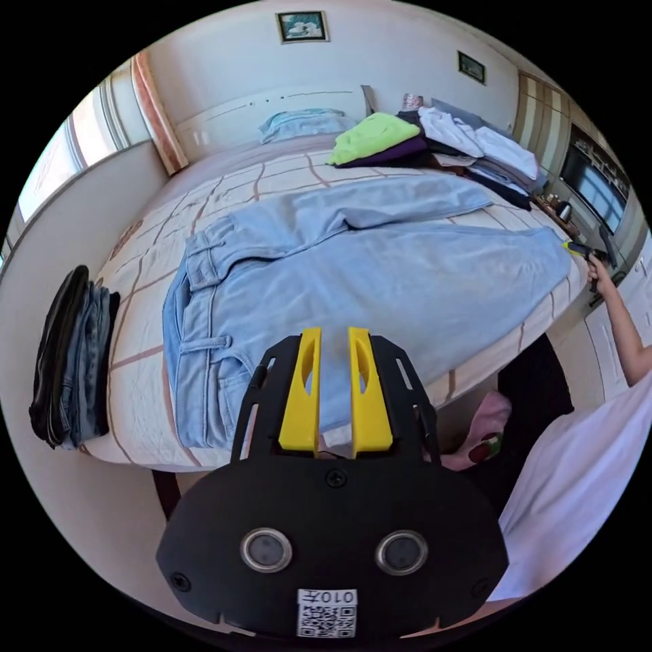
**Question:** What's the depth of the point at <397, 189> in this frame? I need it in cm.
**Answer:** 35.4

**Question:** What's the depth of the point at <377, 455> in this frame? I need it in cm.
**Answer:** 6.0

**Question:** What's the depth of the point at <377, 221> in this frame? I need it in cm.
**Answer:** 30.7

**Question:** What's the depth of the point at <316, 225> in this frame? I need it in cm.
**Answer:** 30.1

